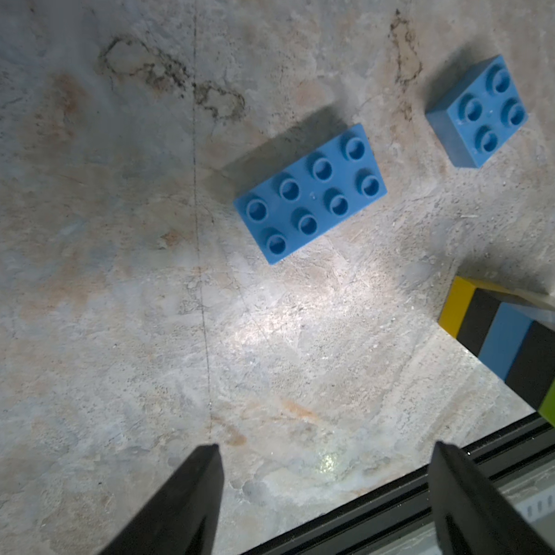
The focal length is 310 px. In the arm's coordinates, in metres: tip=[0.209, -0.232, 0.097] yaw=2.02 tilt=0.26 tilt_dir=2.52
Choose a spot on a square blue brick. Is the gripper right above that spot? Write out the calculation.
Square blue brick: pixel (479, 114)
Going straight down, the gripper lands at: (289, 323)
Error right in the image ≈ 0.086 m
Error up in the image ≈ 0.098 m
Image right, in the arm's axes = (cos(yaw), sin(yaw)) = (cos(2.02), sin(2.02)) = (-0.434, 0.901)
Image up, in the arm's axes = (-sin(yaw), cos(yaw)) = (-0.901, -0.434)
Move = error right × image right + error up × image up = 0.086 × (-0.434, 0.901) + 0.098 × (-0.901, -0.434) = (-0.126, 0.035) m
Target = tip + move = (0.209, -0.232) + (-0.126, 0.035) = (0.083, -0.197) m
Length of the move = √((-0.126)² + 0.035²) = 0.131 m
Lined up (within 0.02 m)? 0.131 ≥ 0.02, so no
